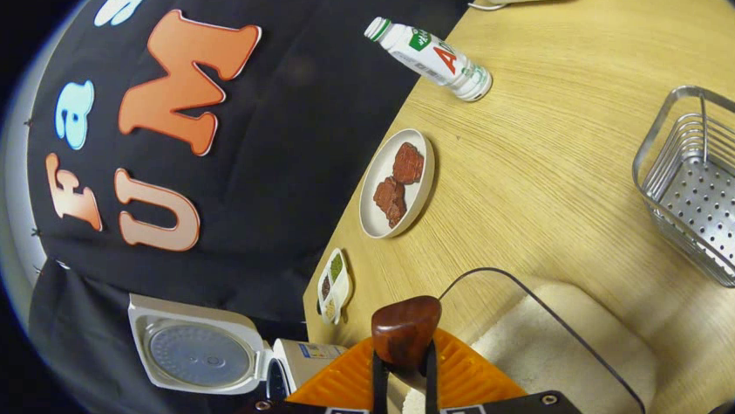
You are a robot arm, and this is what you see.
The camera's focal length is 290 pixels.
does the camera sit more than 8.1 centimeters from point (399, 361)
Yep
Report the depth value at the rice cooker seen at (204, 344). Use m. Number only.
0.345
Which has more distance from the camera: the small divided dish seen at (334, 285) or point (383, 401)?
small divided dish seen at (334, 285)
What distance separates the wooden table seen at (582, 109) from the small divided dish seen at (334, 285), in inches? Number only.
23.0
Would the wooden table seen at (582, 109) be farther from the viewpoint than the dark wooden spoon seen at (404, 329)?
Yep
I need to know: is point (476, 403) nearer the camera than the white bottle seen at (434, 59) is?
Yep
